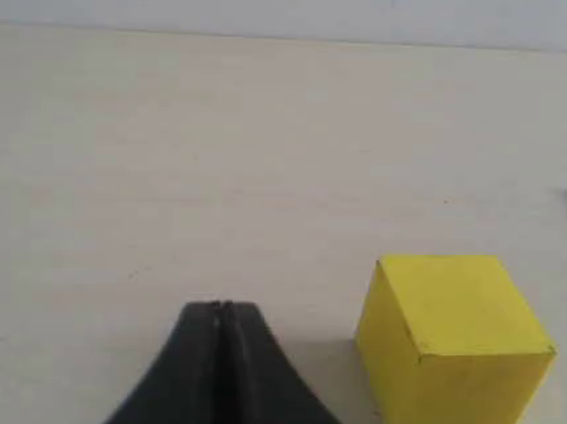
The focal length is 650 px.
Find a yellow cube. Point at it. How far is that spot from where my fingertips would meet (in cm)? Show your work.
Where the fingertips would meet: at (228, 351), depth ≈ 12.0 cm
Yellow cube: at (452, 345), depth ≈ 26.9 cm
Ahead = object depth - fingertip depth = 26.9 - 12.0 = 14.9 cm
Right of the fingertips ≈ 9.4 cm
Down from the fingertips ≈ 3.7 cm
Straight-line distance = sqrt(ahead^2 + right^2 + down^2) = sqrt(14.9^2 + 9.4^2 + 3.7^2) = 18.0 cm
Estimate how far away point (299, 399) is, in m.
0.084
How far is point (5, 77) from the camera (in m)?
0.560
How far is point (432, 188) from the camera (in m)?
0.468
